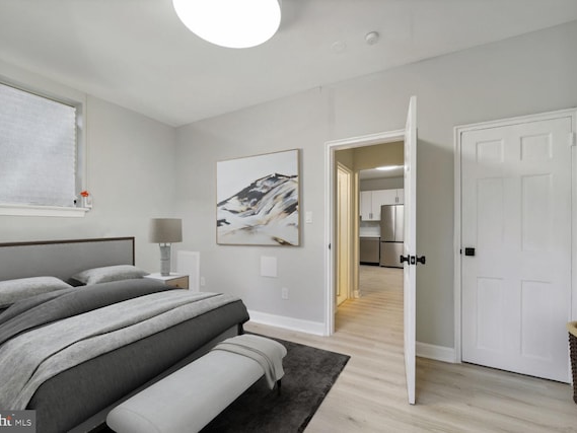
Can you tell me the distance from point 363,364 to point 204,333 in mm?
1397

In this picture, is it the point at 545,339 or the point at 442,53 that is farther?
the point at 442,53

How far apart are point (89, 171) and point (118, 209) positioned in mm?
527

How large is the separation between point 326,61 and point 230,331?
2512mm

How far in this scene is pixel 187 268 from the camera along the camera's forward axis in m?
3.95

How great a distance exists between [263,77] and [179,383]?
2.68m

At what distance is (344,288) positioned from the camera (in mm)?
4314

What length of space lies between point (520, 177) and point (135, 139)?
419 centimetres

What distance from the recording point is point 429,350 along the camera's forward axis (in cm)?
240

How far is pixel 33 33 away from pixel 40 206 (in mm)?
1485

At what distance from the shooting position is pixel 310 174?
119 inches

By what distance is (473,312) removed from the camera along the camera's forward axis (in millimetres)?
2257

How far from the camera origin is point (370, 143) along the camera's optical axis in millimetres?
2776

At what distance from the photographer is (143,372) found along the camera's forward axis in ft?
4.48

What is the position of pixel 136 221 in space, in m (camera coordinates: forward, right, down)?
(3.54, -2.01, 0.07)

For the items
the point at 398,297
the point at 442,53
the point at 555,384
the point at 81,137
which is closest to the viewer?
the point at 555,384

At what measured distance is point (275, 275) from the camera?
127 inches

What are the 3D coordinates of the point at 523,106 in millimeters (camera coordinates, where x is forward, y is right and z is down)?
(2117, 1879, -873)

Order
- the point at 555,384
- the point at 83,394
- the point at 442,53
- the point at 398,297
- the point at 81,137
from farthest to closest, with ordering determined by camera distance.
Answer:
the point at 398,297 → the point at 81,137 → the point at 442,53 → the point at 555,384 → the point at 83,394

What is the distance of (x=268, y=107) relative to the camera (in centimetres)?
327

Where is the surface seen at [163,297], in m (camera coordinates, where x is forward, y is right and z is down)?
(2.02, -0.94, 0.61)

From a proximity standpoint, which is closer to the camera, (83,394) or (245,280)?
(83,394)

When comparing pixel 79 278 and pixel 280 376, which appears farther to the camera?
pixel 79 278
